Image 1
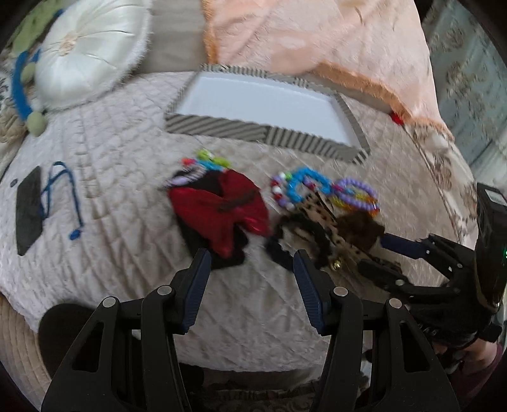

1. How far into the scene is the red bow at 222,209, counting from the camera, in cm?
15.4
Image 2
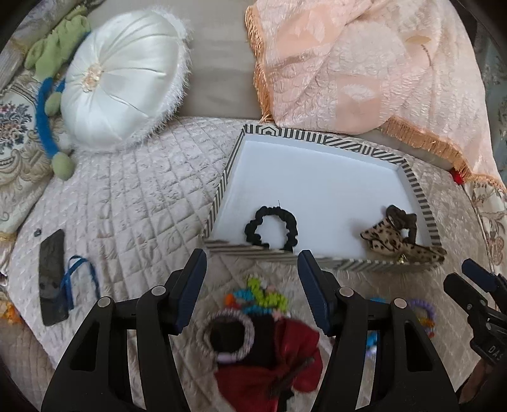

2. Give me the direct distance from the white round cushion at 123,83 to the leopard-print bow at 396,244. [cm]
51.9
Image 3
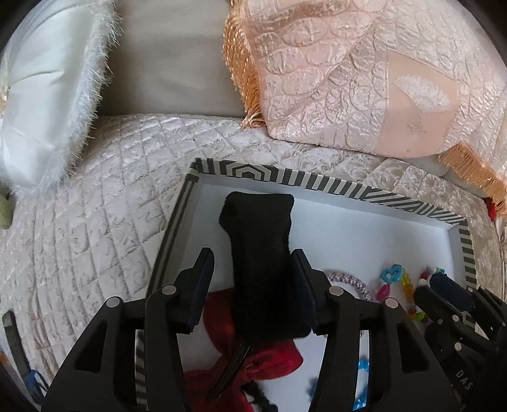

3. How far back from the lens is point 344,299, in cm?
6.8
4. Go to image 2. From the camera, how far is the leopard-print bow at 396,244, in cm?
19.7
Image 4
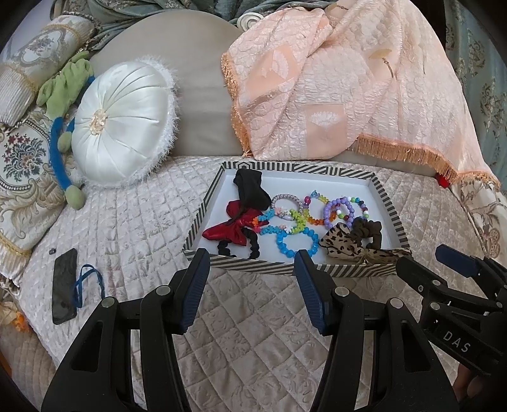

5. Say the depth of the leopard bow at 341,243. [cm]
23.8
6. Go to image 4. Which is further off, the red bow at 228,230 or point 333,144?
point 333,144
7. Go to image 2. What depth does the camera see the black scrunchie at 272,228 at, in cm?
23.2
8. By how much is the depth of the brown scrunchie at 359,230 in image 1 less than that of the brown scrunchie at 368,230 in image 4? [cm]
5.9
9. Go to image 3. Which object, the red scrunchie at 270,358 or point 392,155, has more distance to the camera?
point 392,155
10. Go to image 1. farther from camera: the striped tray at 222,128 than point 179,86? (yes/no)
No
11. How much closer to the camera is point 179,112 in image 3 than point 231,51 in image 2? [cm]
6.8
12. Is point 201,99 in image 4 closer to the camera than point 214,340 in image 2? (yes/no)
No
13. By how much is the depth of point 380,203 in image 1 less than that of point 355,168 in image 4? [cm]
18.1
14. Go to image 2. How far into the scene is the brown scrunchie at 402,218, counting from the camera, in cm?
22.4
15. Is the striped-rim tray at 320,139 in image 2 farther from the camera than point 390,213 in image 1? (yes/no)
Yes
